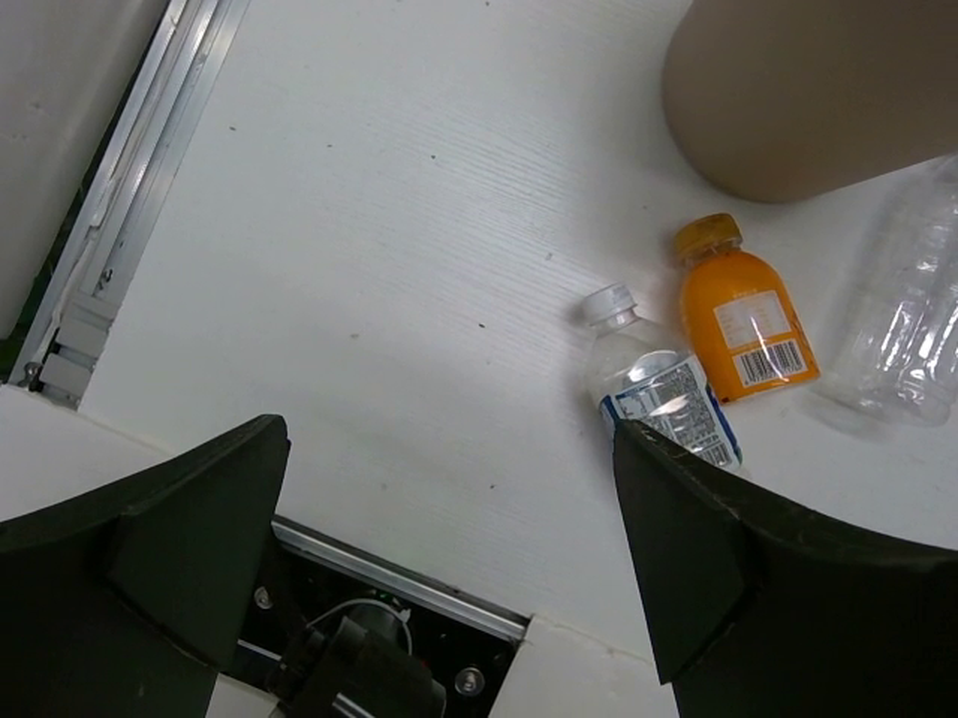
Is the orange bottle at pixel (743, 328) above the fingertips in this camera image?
Yes
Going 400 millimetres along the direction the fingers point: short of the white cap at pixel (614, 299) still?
No
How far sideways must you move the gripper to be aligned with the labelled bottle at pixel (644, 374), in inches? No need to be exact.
4 to the right
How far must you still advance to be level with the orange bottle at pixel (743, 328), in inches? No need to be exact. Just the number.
6
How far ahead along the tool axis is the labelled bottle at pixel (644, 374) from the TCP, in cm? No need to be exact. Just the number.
13
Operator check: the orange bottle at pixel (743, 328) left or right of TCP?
right
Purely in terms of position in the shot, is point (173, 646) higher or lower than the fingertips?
Lower
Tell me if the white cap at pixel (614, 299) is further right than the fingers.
Yes
